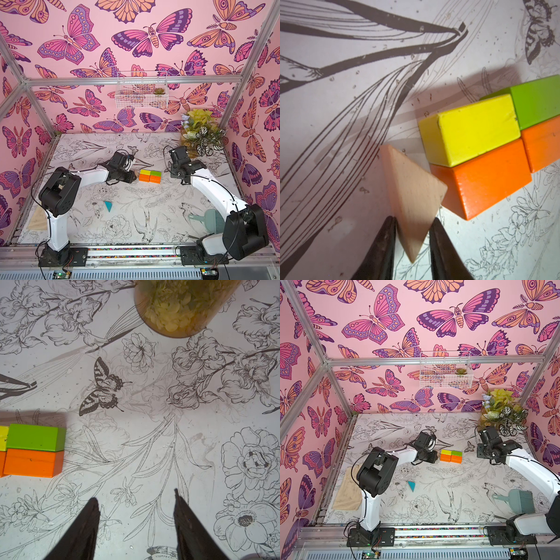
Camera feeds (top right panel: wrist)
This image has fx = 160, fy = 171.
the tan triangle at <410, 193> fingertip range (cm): 2.8
